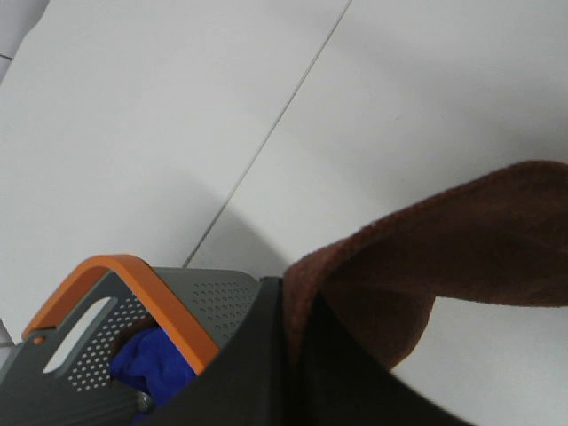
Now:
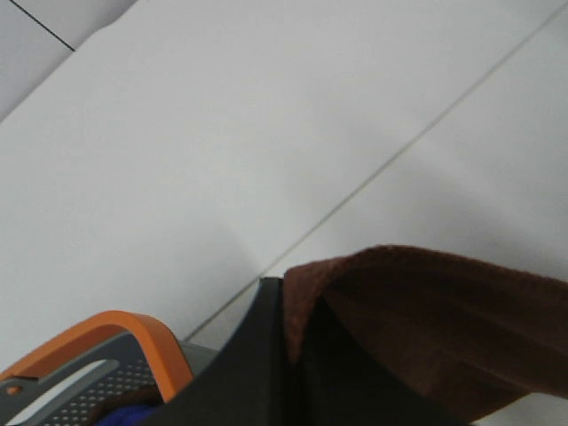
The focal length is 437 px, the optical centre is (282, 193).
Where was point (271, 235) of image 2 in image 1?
[224, 168]
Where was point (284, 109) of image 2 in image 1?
[208, 51]
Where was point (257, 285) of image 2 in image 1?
[224, 212]
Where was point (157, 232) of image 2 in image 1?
[131, 194]
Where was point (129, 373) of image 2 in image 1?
[130, 305]
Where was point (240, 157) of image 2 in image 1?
[182, 107]
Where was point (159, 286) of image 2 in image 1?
[145, 237]
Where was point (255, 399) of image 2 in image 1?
on the gripper
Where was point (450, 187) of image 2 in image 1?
[359, 82]
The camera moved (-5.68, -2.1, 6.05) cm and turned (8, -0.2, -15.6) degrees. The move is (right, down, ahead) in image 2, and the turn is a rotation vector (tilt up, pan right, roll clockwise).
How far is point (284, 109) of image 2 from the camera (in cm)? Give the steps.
In image 1: (208, 51)
Lens distortion: small
Corrected for the turn = (208, 51) rotated by (-8, 0.2, 15.6) degrees = (244, 102)
Disparity in x = 244 − 284 = -40 px
Pixels from centre = 244 − 282 = -38 px
Depth = (focal length × move right − pixels from centre × move ahead) ÷ disparity = (437 × (-5.68) − (-38) × 6.05) ÷ (-40) = (-2482.16 − (-229.9)) ÷ (-40) = -2252.26 ÷ (-40) = 56.3 cm
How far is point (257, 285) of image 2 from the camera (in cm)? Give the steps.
In image 1: (224, 212)
Lens distortion: small
Corrected for the turn = (224, 212) rotated by (-8, 0.2, 15.6) degrees = (213, 257)
Disparity in x = 213 − 257 = -44 px
Pixels from centre = 213 − 282 = -69 px
Depth = (focal length × move right − pixels from centre × move ahead) ÷ disparity = (437 × (-5.68) − (-69) × 6.05) ÷ (-44) = (-2482.16 − (-417.45)) ÷ (-44) = -2064.71 ÷ (-44) = 46.9 cm
